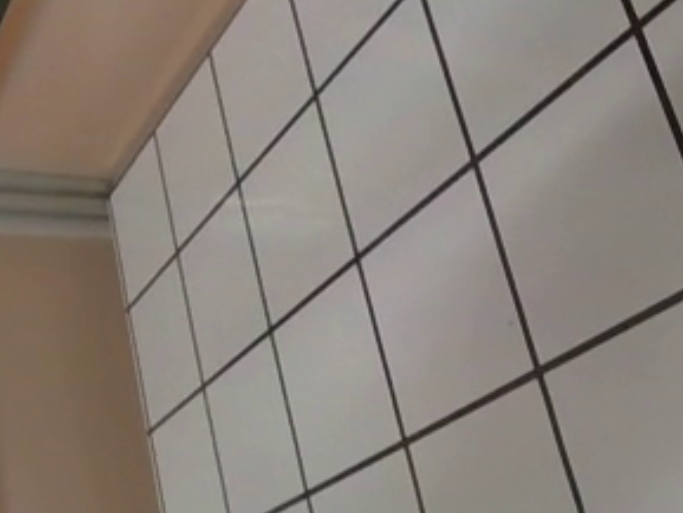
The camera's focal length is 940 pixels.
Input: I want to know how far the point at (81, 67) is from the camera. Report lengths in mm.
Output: 693 mm
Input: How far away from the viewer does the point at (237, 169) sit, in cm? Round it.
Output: 61 cm
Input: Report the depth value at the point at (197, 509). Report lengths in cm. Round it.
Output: 65 cm
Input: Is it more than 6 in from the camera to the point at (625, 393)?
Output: yes
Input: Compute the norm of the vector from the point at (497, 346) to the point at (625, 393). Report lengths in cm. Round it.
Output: 7 cm
